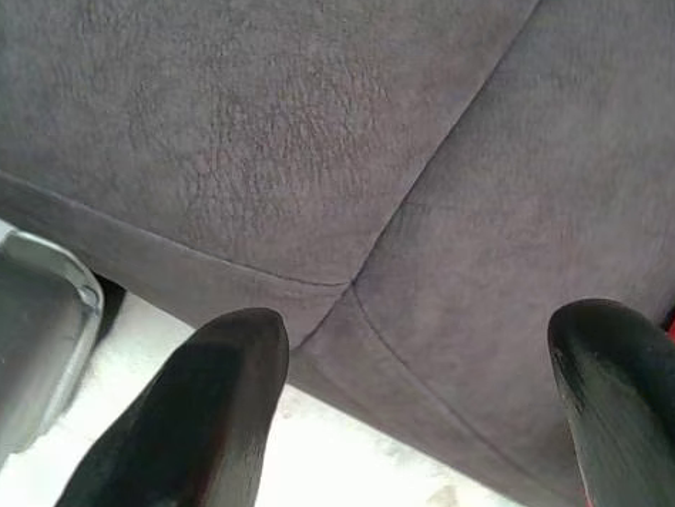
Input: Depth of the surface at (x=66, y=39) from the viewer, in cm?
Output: 20.1
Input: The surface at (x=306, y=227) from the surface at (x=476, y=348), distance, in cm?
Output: 10.0
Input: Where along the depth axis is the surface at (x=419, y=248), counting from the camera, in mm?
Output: 255
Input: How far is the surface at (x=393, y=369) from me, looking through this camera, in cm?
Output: 28.6
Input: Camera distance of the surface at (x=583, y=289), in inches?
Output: 10.2
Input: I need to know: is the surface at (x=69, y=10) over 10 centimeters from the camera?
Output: Yes.
